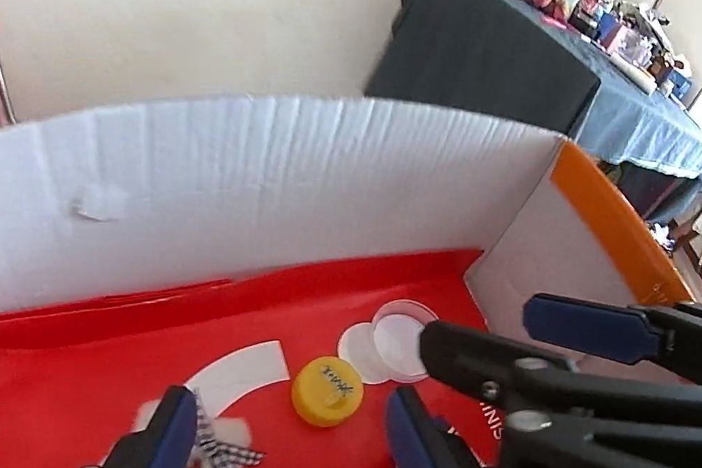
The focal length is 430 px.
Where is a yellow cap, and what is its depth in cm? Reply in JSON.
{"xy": [326, 392], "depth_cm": 17.8}
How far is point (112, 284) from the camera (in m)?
0.175
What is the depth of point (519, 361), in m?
0.091
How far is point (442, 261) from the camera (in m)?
0.230
